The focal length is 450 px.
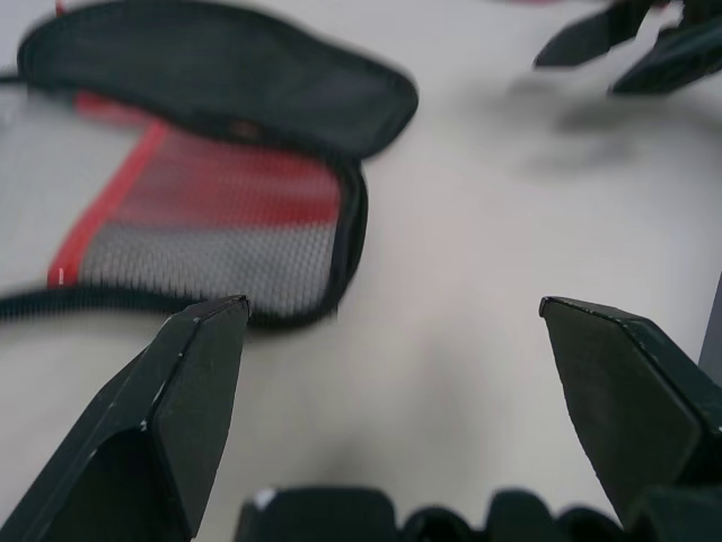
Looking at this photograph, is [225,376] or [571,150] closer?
[225,376]

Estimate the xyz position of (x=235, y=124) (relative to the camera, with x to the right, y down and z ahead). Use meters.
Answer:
(-0.072, -0.089, 0.255)

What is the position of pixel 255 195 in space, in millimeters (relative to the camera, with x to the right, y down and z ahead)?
(-52, -41, 220)

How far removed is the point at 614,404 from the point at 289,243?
0.15 metres

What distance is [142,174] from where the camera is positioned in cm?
22.5

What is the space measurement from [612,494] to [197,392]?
0.07 m

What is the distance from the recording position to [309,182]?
0.748 feet

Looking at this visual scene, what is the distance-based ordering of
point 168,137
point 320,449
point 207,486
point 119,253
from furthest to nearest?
1. point 168,137
2. point 119,253
3. point 320,449
4. point 207,486

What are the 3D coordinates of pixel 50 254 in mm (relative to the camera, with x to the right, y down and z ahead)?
(-136, -11, 193)

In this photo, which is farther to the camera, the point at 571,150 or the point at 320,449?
the point at 571,150

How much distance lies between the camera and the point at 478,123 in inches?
10.75

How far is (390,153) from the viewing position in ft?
0.81

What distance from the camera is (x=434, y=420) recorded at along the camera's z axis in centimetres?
14.8

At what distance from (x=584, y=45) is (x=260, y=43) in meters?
0.22

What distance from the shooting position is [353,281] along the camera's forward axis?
0.19 m

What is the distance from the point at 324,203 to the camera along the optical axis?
217 millimetres

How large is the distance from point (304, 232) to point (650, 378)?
0.524ft

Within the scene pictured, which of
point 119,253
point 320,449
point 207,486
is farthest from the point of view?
point 119,253

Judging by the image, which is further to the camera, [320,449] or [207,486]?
[320,449]

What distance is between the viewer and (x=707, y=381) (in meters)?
0.06

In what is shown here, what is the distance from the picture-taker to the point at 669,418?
0.06m

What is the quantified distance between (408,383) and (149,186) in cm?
16.0

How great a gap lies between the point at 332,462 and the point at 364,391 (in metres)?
0.03
